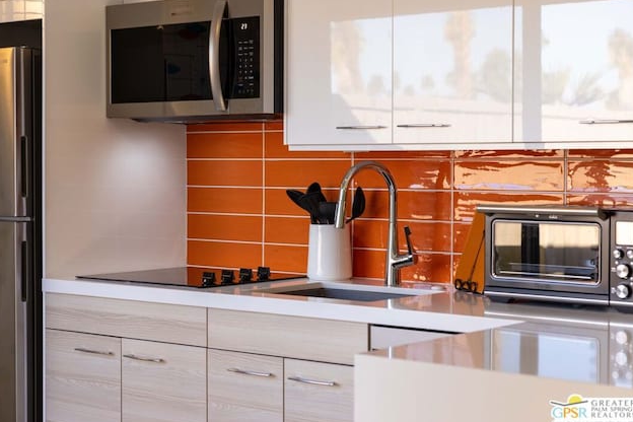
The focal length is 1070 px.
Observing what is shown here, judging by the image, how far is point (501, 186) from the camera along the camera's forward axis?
346cm

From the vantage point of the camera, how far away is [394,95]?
328 cm

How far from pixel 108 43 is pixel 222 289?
111 centimetres

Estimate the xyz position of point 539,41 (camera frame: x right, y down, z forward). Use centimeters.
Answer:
(62, -48, 300)

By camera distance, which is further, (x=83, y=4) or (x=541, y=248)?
(x=83, y=4)

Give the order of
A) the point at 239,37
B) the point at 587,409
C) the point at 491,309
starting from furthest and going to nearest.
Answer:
1. the point at 239,37
2. the point at 491,309
3. the point at 587,409

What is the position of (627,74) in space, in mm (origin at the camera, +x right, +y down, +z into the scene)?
(827, -363, 2837)

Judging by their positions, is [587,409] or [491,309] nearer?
[587,409]

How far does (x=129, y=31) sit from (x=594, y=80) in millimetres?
1745

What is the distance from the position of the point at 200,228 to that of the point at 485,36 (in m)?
1.59

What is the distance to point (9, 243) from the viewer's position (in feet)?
12.1

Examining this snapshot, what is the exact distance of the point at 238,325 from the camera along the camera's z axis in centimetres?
324

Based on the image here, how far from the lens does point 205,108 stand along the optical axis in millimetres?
3673

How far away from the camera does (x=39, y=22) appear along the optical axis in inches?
147

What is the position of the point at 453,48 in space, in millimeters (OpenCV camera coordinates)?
(406, -481, 3155)

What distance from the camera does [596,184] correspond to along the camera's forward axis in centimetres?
326

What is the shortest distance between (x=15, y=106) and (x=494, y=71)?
1662 mm

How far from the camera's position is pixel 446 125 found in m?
3.17

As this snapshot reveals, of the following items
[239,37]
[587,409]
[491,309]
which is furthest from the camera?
[239,37]

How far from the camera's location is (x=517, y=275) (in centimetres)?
297

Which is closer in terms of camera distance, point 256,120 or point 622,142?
point 622,142

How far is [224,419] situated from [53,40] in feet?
4.77

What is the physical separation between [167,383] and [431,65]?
1303 mm
